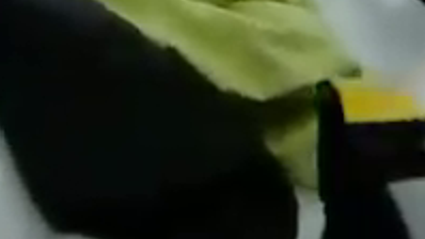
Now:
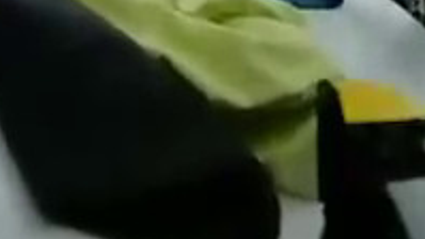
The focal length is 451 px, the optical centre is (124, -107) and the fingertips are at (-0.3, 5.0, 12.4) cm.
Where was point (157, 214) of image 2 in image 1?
[167, 217]
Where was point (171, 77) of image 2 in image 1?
[180, 69]
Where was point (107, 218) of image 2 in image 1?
[110, 222]
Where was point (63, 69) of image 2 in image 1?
[62, 65]
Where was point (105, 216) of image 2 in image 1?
[108, 220]
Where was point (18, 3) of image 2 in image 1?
out of view
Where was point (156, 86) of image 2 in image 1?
[164, 79]
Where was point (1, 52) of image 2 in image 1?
out of view
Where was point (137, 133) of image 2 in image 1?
[144, 131]
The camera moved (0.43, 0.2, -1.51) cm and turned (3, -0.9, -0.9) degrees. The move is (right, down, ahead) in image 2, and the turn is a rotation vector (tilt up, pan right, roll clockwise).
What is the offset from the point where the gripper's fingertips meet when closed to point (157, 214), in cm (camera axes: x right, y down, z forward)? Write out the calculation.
Same point in image 1: (167, 217)
Lens distortion: large, but it mostly cancels out here
Without the rotation = (167, 217) rotated by (-3, 0.9, 0.9) degrees = (171, 256)
Parallax in y = 256 - 214 = 42 px
Pixels from centre = 256 - (-107) = 363 px
Depth = (focal length × move down - pixels from centre × move ahead) / parallax = (451 × 0.2 - 363 × (-1.51)) / 42 = (90.2 - (-548.13)) / 42 = 638.33 / 42 = 15.2 cm
Right of the camera ≈ 1.4 cm
Down from the camera ≈ 13.4 cm
Offset = (right, down, depth) - fingertips = (1.4, 13.4, 15.2) - (-0.3, 5.0, 12.4) = (1.7, 8.4, 2.8) cm
Between the fingers? no
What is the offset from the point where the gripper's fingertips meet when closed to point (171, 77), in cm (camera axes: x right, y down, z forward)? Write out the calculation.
Same point in image 1: (180, 69)
Lens distortion: too large to triangulate
Depth by eye ≈ 21.8 cm
Right of the camera ≈ 2.4 cm
Down from the camera ≈ 9.5 cm
Offset = (right, down, depth) - fingertips = (2.4, 9.5, 21.8) - (-0.3, 5.0, 12.4) = (2.7, 4.5, 9.4) cm
Between the fingers? no
